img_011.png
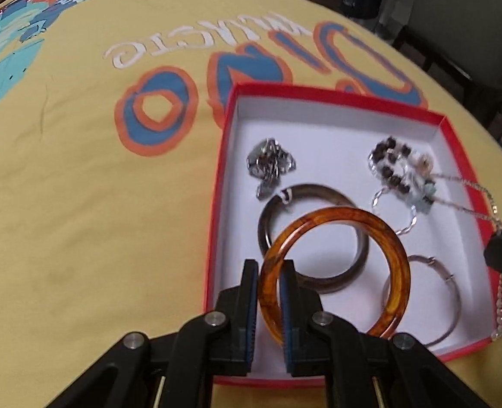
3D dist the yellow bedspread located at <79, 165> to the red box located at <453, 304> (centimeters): 31.2
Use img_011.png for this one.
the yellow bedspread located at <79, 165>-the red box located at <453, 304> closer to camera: red box
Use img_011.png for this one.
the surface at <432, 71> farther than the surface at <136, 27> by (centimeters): 69.8
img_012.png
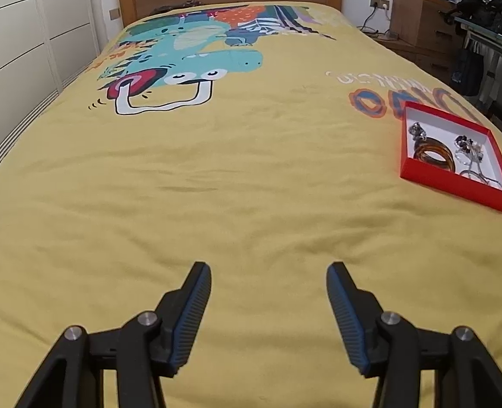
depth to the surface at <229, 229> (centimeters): 29.7
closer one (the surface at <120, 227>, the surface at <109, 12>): surface at <120, 227>
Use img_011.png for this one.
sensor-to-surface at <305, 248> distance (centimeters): 16.5
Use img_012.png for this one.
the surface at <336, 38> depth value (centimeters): 93.3
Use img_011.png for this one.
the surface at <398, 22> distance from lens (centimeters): 119.3
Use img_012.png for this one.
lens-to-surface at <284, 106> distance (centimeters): 46.3
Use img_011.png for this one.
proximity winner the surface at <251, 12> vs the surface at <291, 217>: surface at <291, 217>
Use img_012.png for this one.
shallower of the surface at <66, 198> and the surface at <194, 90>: surface at <66, 198>
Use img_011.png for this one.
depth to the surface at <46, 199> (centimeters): 16.6
